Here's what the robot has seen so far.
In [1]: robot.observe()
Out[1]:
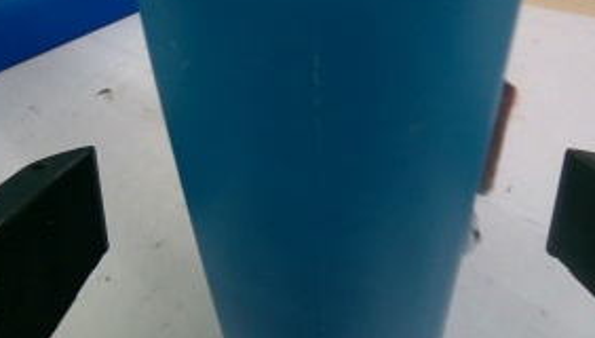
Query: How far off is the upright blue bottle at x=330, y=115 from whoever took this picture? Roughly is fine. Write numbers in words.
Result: Four centimetres
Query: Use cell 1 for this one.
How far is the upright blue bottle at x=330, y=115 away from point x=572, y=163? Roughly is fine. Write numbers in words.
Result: Seven centimetres
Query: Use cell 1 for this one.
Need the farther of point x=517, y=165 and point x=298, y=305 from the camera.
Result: Point x=517, y=165
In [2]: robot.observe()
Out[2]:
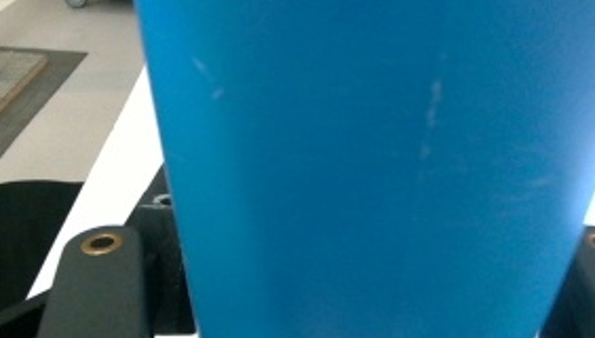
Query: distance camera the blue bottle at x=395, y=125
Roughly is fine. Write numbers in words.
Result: Four centimetres
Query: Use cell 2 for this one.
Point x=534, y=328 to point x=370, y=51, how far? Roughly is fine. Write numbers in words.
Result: Five centimetres
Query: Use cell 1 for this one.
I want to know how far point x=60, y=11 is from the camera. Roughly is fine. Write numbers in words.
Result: Thirty-one centimetres
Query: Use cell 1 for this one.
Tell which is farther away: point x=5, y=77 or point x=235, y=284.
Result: Point x=5, y=77
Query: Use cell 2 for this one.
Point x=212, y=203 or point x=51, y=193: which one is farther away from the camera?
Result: Point x=51, y=193
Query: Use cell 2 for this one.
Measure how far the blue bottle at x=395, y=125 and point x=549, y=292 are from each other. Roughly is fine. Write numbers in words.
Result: Four centimetres
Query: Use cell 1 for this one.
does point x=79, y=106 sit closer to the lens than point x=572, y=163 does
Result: No
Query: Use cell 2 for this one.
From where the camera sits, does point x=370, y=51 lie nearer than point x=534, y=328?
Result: Yes
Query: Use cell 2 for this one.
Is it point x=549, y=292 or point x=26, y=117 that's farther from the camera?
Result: Point x=26, y=117
